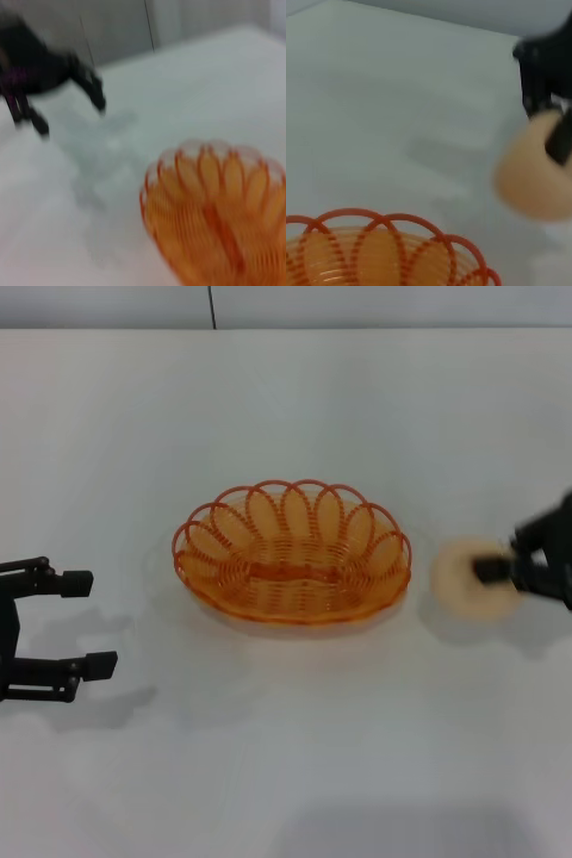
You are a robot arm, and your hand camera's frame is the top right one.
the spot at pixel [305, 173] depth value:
55.7cm
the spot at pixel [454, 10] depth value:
96.9cm
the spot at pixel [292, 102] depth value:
67.2cm
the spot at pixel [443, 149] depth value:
63.1cm
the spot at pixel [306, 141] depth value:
60.5cm
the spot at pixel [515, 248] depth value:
51.4cm
